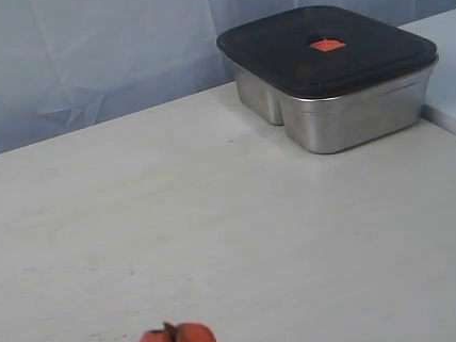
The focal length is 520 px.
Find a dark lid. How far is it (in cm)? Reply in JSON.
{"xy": [363, 51], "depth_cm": 50.6}
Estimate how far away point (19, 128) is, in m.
0.71
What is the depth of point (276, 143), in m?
0.54
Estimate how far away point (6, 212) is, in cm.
53.5
